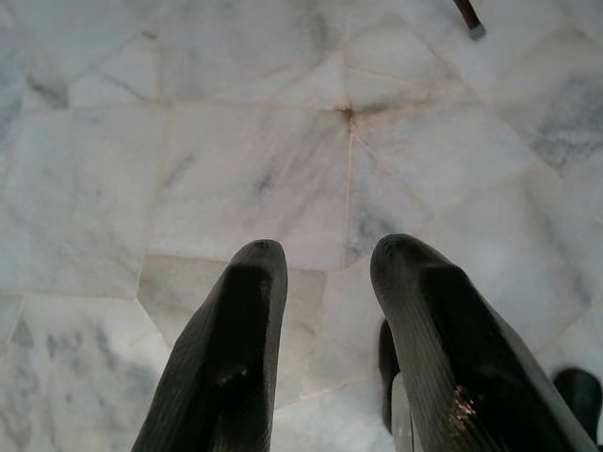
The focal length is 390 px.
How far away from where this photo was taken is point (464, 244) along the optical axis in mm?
668

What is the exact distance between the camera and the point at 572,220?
2.177 feet

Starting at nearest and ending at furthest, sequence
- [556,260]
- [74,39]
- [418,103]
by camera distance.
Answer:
[556,260] < [418,103] < [74,39]

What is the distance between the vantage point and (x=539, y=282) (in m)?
0.646

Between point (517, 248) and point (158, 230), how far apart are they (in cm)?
64.7

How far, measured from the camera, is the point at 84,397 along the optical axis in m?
0.673

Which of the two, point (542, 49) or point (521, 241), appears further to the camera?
point (542, 49)

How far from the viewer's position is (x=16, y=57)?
2.775 ft

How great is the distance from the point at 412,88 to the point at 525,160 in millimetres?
248

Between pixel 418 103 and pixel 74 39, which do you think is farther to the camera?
pixel 74 39

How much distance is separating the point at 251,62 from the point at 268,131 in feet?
0.561

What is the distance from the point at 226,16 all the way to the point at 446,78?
0.486m

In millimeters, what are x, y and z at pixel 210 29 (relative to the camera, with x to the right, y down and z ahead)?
(-203, -426, 830)

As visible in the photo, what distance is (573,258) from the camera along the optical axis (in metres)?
0.650

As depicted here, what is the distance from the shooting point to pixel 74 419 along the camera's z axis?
66.8 cm

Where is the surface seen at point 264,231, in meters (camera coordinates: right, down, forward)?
(-0.073, 0.010, 0.702)

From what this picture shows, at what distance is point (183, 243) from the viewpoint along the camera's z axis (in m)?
0.713

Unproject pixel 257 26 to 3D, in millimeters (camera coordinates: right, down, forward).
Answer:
(-100, -428, 823)

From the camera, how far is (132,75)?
82.0 centimetres

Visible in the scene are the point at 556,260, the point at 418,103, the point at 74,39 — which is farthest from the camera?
the point at 74,39

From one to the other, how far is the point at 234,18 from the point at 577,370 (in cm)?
92.8

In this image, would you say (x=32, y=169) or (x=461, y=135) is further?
(x=32, y=169)

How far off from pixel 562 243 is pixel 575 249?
21 mm
